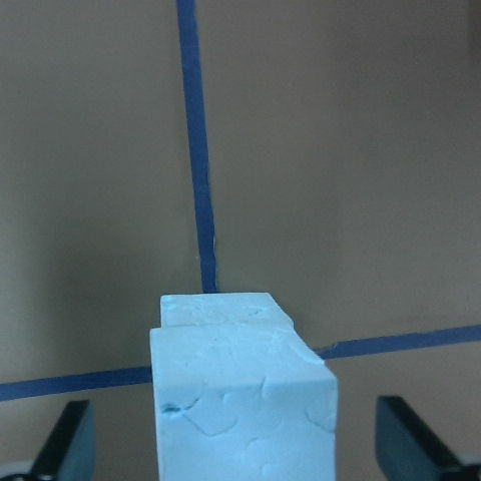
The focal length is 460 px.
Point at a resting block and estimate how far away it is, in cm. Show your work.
Pixel: (247, 396)
Edges: (153, 386), (336, 386)
Size in the image = 336 - 153 = 183 px
True size ≈ 5.9 cm
Depth = focal length · true size / size in the image = 460 · 5.9 / 183 = 14.8 cm
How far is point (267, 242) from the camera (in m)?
0.259
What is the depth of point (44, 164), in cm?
24.6
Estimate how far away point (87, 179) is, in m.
0.248
